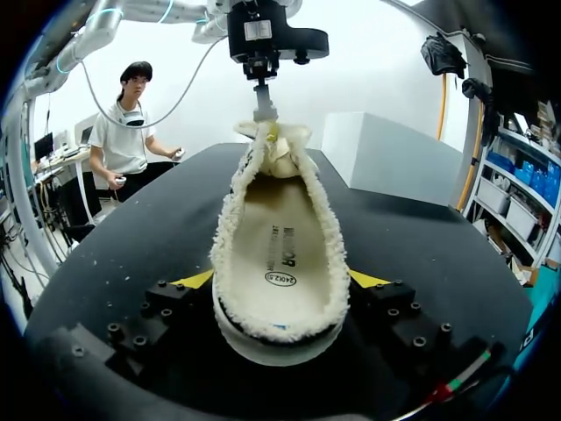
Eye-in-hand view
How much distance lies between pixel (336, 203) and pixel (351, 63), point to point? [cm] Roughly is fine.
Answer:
145cm
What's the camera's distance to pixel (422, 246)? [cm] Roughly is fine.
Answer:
18cm
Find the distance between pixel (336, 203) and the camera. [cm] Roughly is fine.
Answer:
26cm
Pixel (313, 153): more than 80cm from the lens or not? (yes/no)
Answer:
no
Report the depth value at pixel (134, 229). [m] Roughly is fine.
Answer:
0.16m
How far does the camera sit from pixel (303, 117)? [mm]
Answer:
1289mm
